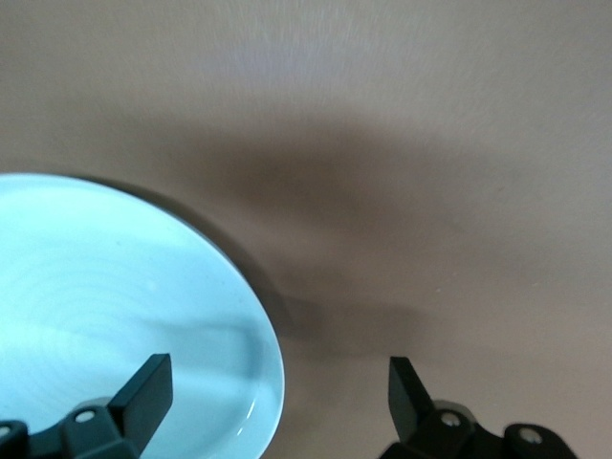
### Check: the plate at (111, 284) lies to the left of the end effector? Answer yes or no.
Yes

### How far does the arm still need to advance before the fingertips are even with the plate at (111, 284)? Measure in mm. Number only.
9

